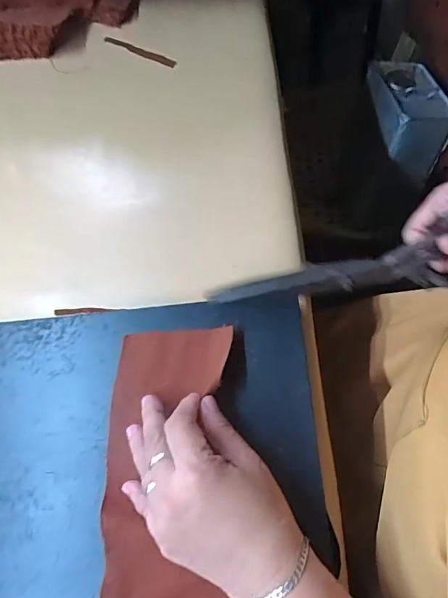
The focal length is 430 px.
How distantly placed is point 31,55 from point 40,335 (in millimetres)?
322

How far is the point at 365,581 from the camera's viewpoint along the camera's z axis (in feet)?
1.067

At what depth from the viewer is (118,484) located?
1.006 ft

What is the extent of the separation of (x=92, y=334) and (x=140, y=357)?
4.5cm

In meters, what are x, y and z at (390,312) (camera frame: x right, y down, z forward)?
(0.189, 0.017, 0.452)

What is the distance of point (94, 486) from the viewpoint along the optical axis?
1.025 feet

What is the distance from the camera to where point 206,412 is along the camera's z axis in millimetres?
294

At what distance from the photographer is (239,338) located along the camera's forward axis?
0.335 meters

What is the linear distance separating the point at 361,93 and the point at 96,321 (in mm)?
910

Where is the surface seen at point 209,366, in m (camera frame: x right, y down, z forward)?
(-0.007, 0.054, 0.325)

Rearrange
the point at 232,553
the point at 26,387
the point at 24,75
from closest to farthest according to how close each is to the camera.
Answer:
the point at 232,553, the point at 26,387, the point at 24,75

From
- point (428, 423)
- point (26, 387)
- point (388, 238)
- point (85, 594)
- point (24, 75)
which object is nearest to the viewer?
point (428, 423)

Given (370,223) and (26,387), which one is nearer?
(26,387)

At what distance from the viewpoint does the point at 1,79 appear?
52.5cm

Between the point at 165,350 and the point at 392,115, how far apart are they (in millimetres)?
572

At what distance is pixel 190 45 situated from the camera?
495mm

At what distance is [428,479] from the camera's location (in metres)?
0.242

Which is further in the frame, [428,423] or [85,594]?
[85,594]

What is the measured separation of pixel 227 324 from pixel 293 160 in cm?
87.2

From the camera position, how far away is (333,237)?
0.823m

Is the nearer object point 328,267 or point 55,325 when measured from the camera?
point 328,267

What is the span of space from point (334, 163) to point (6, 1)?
78.5 centimetres

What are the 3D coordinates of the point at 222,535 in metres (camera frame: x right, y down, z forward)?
(0.000, 0.136, 0.233)
